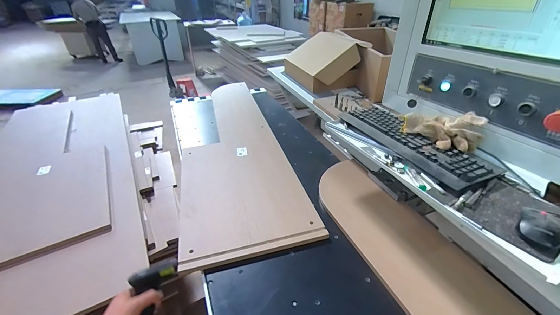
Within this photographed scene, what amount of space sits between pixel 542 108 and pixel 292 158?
71.8 cm

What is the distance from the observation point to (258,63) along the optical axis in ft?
8.765

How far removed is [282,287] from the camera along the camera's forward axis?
0.635 m

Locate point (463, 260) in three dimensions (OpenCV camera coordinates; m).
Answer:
(0.474, 0.265, 0.678)

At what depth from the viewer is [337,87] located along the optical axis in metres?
1.269

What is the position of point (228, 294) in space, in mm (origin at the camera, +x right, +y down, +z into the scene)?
(-119, 319, 615)

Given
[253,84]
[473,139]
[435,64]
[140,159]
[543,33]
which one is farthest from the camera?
[253,84]

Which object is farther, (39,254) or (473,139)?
(39,254)

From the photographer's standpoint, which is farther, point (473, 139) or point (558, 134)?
point (473, 139)

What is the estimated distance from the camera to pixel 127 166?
3.423 ft

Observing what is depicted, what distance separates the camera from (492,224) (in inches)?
19.64

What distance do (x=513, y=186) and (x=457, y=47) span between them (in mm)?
369

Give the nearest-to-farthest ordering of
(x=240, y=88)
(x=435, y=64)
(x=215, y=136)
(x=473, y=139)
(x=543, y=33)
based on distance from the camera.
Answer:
1. (x=543, y=33)
2. (x=473, y=139)
3. (x=435, y=64)
4. (x=215, y=136)
5. (x=240, y=88)

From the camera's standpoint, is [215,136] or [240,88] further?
[240,88]

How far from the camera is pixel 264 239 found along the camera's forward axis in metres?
0.725

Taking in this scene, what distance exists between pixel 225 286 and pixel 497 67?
2.696 ft

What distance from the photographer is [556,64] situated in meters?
0.530

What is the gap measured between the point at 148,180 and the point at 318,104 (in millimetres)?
891

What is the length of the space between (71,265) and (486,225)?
1.102 metres

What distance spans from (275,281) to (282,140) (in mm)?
631

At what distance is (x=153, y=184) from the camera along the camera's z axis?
4.220ft

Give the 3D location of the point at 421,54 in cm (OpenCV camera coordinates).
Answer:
(41.7, -30.4, 77.5)

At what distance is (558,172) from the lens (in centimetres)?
55.8
